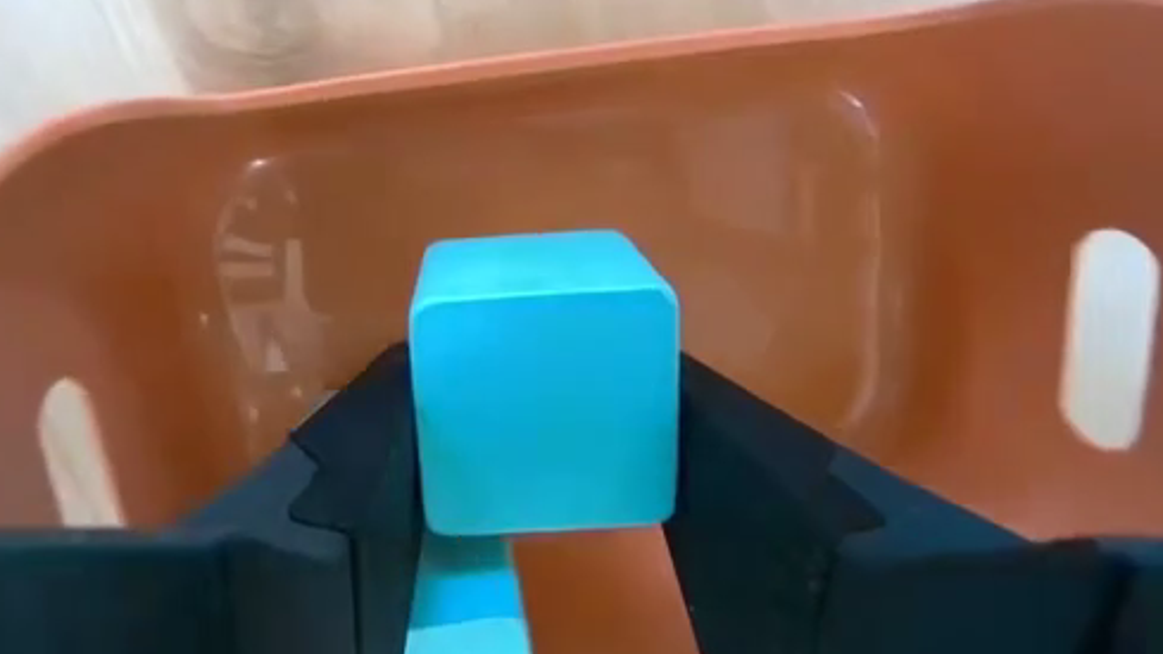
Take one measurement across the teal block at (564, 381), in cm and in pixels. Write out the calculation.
True size ≈ 3.0 cm
Endpoints: (411, 390), (679, 376)
Size in the image = √((679 - 411)² + (390 - 376)²) = 268 px
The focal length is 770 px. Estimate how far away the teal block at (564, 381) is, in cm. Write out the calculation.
Depth = focal length × true size / size in the image = 770 × 3.0 / 268 = 8.6 cm
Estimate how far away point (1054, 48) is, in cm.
10.1
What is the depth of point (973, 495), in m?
0.130
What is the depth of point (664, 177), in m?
0.148
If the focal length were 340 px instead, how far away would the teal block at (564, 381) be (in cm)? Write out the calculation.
Depth = focal length × true size / size in the image = 340 × 3.0 / 268 = 3.8 cm
